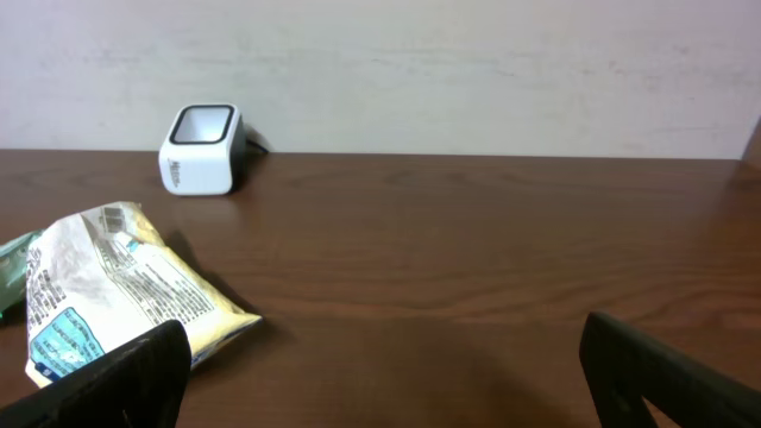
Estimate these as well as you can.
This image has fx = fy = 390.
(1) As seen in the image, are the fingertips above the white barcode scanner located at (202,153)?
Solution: No.
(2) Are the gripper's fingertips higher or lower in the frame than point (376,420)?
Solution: The gripper's fingertips are higher in the frame.
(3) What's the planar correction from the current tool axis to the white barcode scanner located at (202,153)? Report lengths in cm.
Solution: It's 21.5 centimetres to the left and 5.8 centimetres down in the gripper's frame.
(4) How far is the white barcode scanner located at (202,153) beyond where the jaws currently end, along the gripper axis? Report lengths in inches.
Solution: 15.0 inches in the pointing direction.
